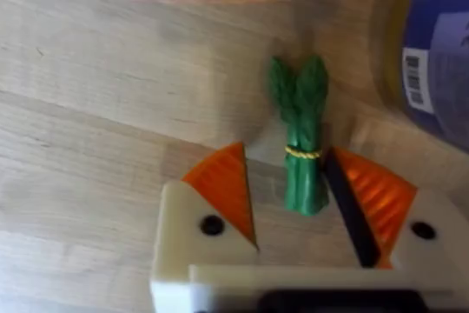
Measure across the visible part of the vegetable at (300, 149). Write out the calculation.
Real size ≈ 9.3 cm
Edge pixels: (297, 71), (304, 214)
Apparent size = √((304 − 297)² + (214 − 71)²) = 143 px
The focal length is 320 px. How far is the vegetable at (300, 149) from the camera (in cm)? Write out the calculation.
Distance = focal length × real size / apparent size = 320 × 9.3 / 143 = 20.8 cm
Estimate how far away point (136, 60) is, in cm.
18.4
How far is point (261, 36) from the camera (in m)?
0.186
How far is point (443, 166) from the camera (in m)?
0.229
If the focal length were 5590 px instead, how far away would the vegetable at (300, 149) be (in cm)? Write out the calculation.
Distance = focal length × real size / apparent size = 5590 × 9.3 / 143 = 363.5 cm
